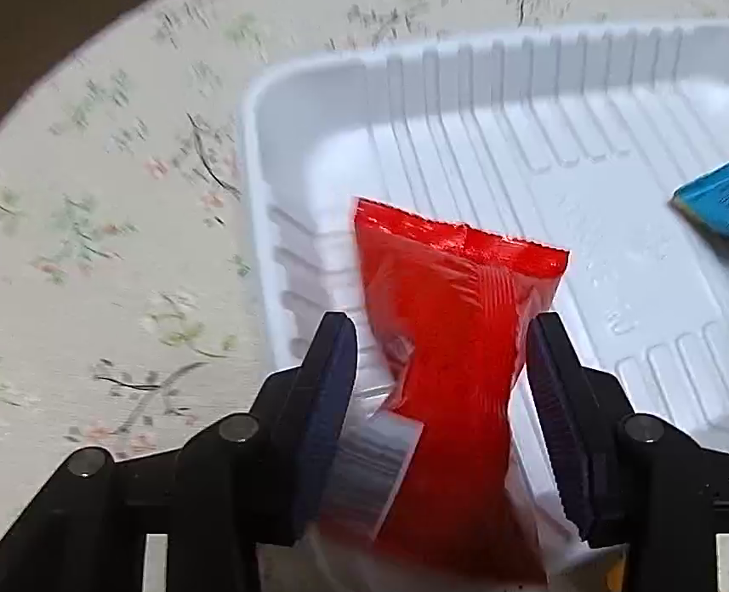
- the surface at (349, 113) depth estimate: 21 centimetres
- measured depth of the surface at (546, 65): 21 centimetres
- the surface at (207, 337)/the surface at (100, 61) farther from lens: the surface at (100, 61)
- the surface at (407, 122) depth: 22 centimetres
- the surface at (100, 218) camera range: 20 centimetres
- the surface at (407, 122) / the surface at (460, 267) distance: 10 centimetres
- the surface at (460, 267) distance to camera: 14 centimetres
